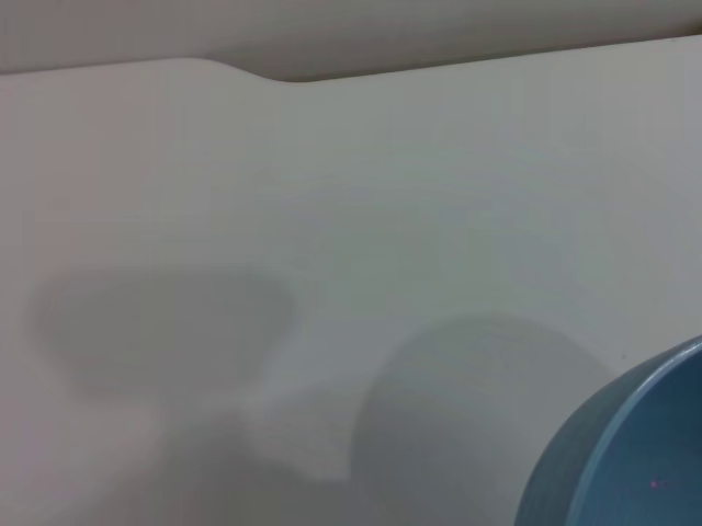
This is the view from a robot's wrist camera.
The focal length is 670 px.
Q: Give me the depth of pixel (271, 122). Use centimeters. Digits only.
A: 33.9
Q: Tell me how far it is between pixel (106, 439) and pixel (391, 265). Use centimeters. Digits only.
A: 14.1
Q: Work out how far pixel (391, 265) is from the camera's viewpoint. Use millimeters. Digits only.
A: 311
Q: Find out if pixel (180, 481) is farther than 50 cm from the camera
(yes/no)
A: no
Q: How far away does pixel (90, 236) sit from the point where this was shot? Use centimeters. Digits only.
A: 28.3
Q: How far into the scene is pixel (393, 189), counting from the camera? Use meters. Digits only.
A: 0.332
